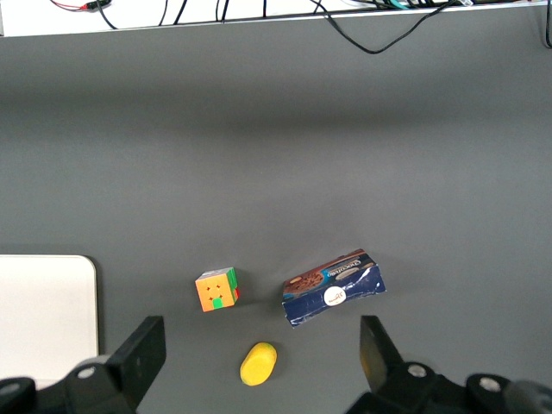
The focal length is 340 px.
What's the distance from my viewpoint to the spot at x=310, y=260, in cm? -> The spot at x=310, y=260 sits about 62.2cm away.
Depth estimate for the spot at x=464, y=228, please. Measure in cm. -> Approximately 61.4cm.
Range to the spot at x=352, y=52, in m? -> Approximately 0.604m.
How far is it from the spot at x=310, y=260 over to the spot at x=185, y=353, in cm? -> Around 29.0cm.
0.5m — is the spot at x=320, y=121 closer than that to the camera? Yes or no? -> no
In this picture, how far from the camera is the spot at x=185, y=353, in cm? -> The depth is 63.7cm.
